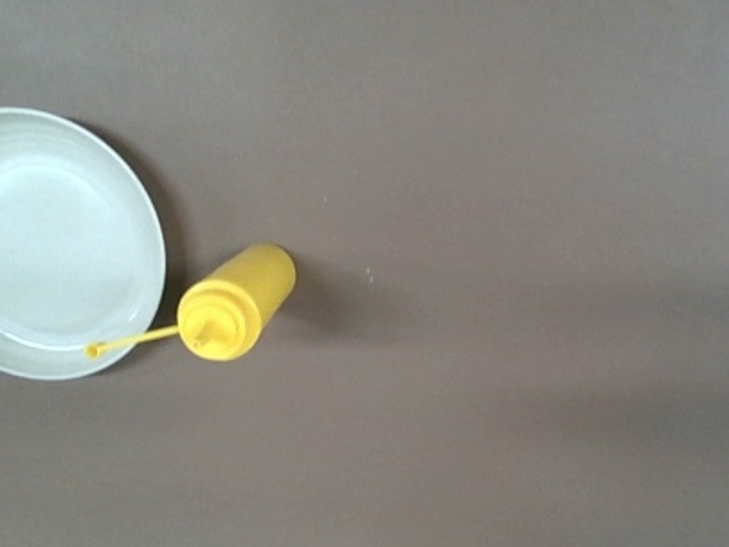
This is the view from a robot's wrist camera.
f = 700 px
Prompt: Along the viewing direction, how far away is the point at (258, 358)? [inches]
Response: 21.7 inches, roughly.

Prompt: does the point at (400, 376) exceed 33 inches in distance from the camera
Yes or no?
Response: no

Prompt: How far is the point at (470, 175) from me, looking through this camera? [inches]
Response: Maybe 20.0 inches.

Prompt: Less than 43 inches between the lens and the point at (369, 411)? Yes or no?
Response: yes

